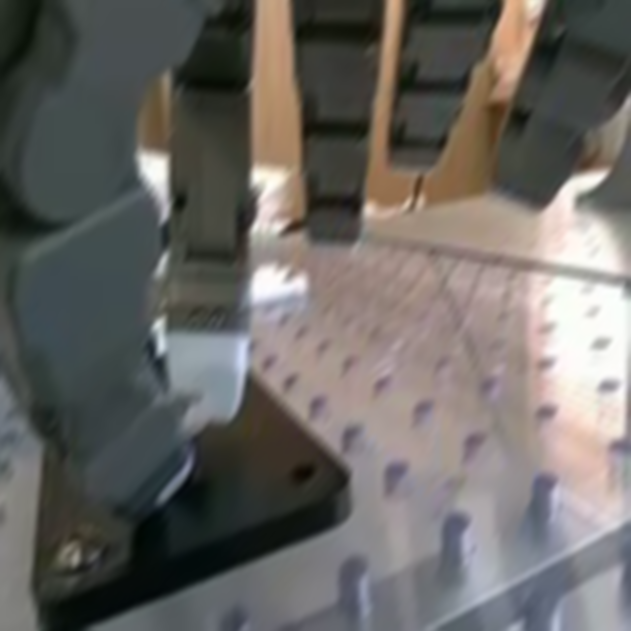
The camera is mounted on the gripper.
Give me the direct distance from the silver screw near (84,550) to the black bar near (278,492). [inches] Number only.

1.6

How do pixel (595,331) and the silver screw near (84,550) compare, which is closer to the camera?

silver screw near (84,550)

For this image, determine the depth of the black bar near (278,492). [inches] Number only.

4.9

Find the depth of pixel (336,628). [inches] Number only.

3.9

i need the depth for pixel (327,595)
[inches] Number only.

4.2

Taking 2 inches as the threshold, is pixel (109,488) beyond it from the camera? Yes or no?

yes

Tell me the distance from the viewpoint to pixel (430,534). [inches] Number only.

4.7

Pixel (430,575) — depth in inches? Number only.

4.2

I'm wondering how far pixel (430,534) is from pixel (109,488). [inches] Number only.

2.6

